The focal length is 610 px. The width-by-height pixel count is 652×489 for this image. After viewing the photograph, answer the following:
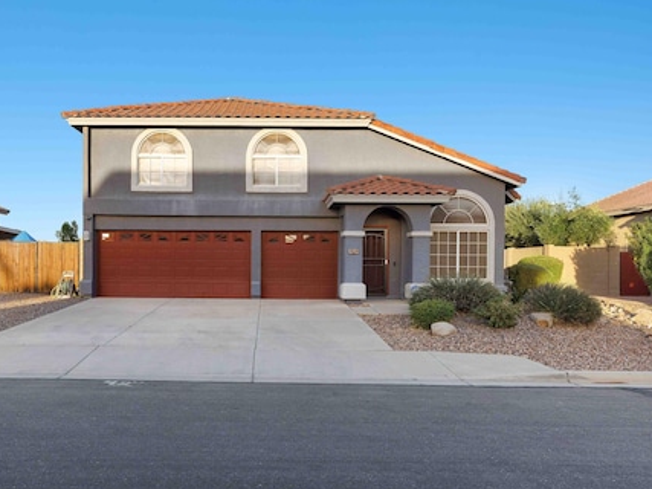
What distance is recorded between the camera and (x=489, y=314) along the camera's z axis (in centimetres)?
1325

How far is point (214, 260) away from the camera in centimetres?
1993

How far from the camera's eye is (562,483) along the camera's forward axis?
493 centimetres

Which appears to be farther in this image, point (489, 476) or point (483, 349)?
point (483, 349)

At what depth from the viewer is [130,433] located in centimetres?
577

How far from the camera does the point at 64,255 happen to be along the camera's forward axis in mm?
20684

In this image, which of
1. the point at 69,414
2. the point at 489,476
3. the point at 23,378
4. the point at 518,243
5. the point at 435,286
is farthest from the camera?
the point at 518,243

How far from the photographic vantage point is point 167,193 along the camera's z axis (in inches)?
774

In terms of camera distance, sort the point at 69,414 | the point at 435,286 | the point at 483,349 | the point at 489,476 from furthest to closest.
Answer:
the point at 435,286 > the point at 483,349 > the point at 69,414 > the point at 489,476

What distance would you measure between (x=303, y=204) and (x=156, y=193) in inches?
190

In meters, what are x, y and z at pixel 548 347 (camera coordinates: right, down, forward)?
(4.08, 1.91, 11.65)

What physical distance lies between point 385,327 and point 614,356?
4596 mm

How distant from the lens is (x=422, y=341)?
1218 cm

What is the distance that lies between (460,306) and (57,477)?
37.2ft

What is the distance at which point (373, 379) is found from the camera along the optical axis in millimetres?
8933

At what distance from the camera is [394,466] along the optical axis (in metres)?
5.13

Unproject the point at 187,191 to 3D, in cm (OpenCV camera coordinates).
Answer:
(-456, -173, 1971)

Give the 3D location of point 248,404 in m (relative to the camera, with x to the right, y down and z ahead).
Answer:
(-0.94, 1.92, 7.19)

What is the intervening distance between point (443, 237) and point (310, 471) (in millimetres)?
16658

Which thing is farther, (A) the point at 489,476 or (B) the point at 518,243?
(B) the point at 518,243

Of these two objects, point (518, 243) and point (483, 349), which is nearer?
point (483, 349)

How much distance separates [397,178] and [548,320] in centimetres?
817

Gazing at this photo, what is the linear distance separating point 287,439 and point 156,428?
1358mm
